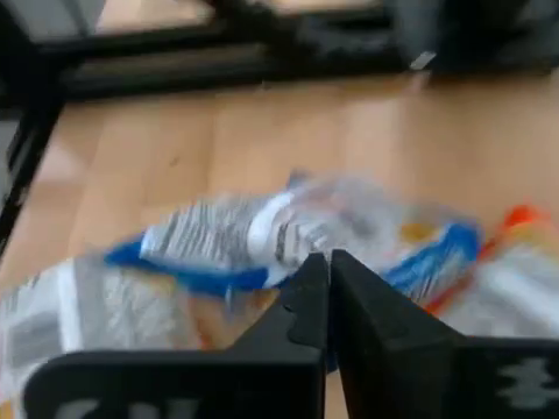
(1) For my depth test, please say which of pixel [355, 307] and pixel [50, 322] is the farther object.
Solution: Pixel [50, 322], I'd say.
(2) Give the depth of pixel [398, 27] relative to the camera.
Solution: Maybe 28.2 cm.
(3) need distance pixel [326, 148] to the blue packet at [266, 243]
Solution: 11.2 cm
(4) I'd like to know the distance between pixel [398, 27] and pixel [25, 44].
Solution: Somewhere around 28.7 cm.
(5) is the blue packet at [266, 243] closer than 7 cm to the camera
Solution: No
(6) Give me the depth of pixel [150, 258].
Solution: Estimated at 18.7 cm.
